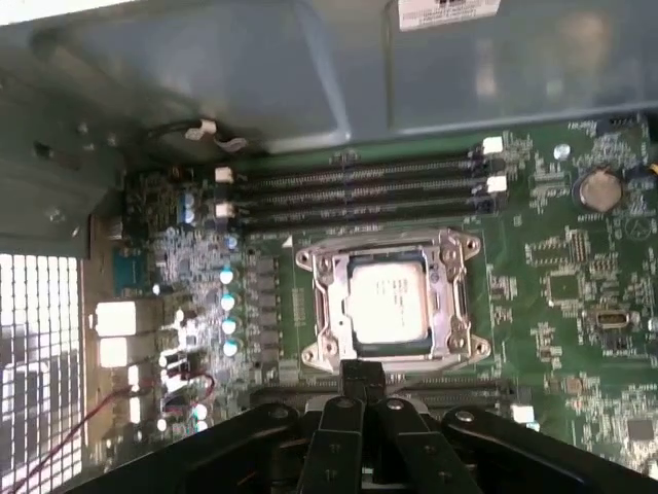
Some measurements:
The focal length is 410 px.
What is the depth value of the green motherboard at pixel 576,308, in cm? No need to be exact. 21 cm
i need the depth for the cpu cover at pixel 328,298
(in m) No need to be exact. 0.23 m
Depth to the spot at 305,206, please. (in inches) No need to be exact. 9 in
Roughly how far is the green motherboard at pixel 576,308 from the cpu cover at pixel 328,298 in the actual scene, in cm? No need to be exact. 13 cm
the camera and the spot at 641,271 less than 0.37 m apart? yes
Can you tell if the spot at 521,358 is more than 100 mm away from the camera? yes
